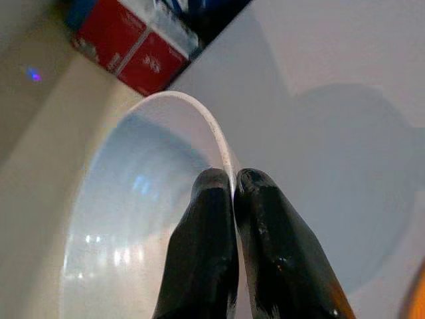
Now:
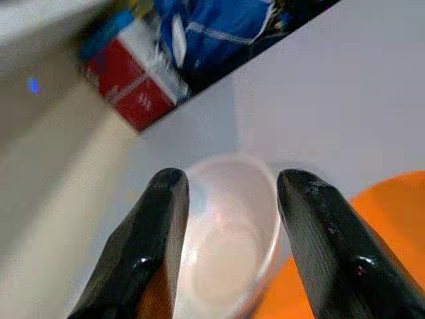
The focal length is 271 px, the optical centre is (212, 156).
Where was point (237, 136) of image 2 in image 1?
[282, 78]
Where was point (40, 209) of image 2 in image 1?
[65, 207]
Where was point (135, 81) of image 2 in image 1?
[137, 41]
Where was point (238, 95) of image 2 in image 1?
[268, 26]
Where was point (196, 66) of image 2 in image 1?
[203, 6]
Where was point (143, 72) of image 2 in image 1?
[144, 27]
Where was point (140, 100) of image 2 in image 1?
[147, 64]
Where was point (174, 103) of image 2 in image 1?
[187, 58]
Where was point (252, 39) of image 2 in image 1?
out of view
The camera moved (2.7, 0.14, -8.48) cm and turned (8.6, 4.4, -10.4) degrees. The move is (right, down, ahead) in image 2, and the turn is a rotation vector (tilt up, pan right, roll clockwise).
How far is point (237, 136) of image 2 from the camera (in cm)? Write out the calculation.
Same point in image 1: (282, 78)
Lens distortion: small
With the camera's turn undone = (282, 78) rotated by (-8.6, -4.4, 10.4) degrees = (267, 133)
Disparity in x = 267 − 237 = 30 px
Pixels from centre = 267 − 212 = 55 px
Depth = (focal length × move right − pixels from centre × move ahead) ÷ disparity = (271 × 2.7 − 55 × (-8.48)) ÷ 30 = (731.7 − (-466.4)) ÷ 30 = 1198.1 ÷ 30 = 39.9 cm
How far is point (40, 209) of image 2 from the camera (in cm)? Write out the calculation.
Same point in image 1: (65, 207)
Lens distortion: small
With the camera's turn undone = (65, 207) rotated by (-8.6, -4.4, 10.4) degrees = (20, 222)
Disparity in x = 20 − 40 = -20 px
Pixels from centre = 20 − 212 = -192 px
Depth = (focal length × move right − pixels from centre × move ahead) ÷ disparity = (271 × 2.7 − (-192) × (-8.48)) ÷ (-20) = (731.7 − 1628.16) ÷ (-20) = -896.46 ÷ (-20) = 44.8 cm
